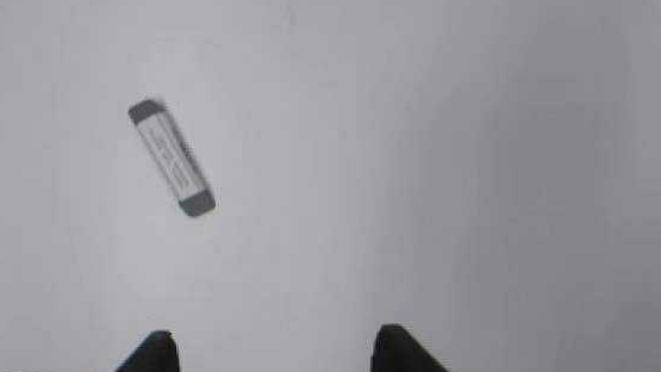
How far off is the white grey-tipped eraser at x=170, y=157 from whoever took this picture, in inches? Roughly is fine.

12

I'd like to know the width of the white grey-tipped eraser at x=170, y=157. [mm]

20

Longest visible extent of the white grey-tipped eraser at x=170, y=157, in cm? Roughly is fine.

6

